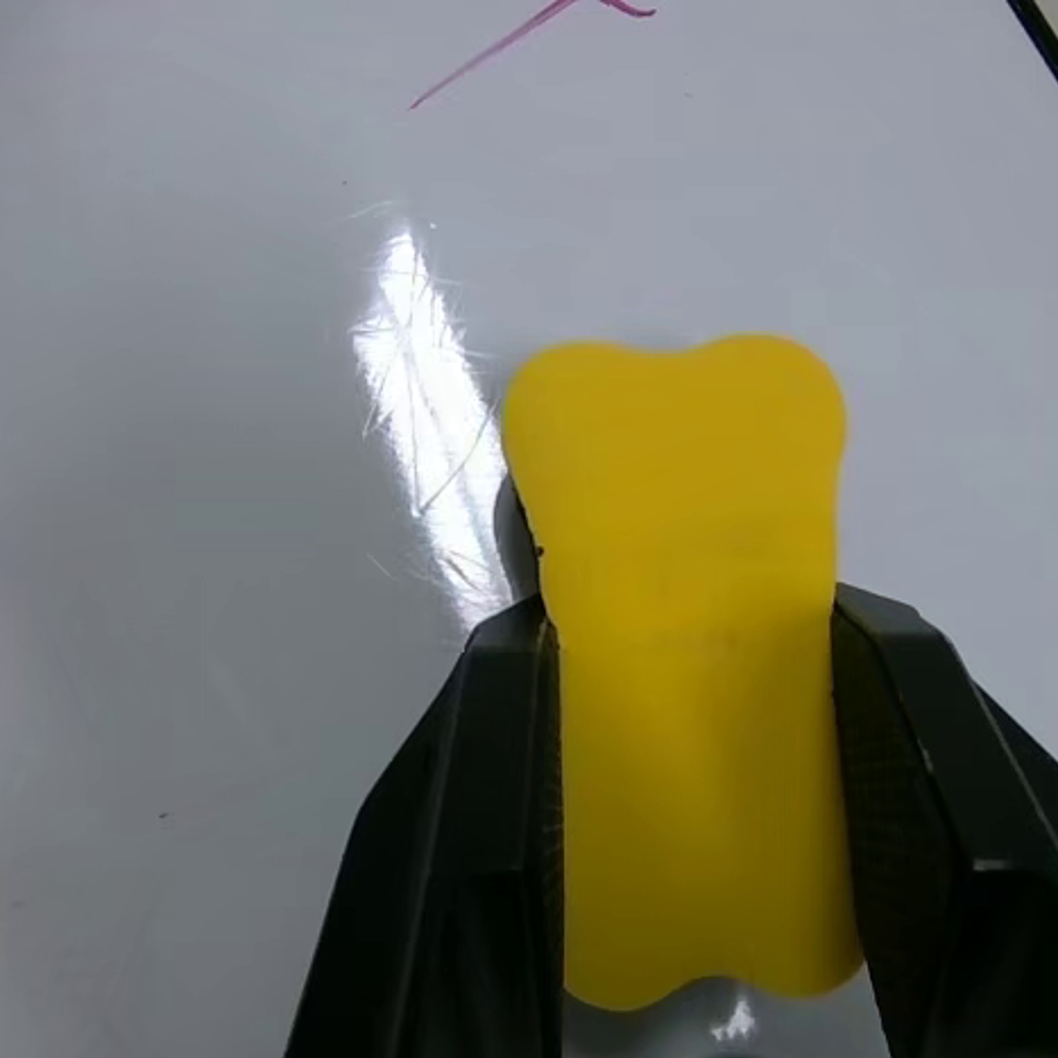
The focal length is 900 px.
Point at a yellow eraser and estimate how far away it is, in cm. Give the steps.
Location: (671, 470)
Opposite edges: (672, 355), (700, 975)
Size in the image = sqrt((700 - 672)^2 + (975 - 355)^2) = 621 px
Actual size ≈ 6.3 cm
Depth = focal length * actual size / size in the image = 900 * 6.3 / 621 = 9.1 cm
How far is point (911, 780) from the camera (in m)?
0.068
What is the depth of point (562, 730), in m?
0.087
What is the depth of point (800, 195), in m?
0.128
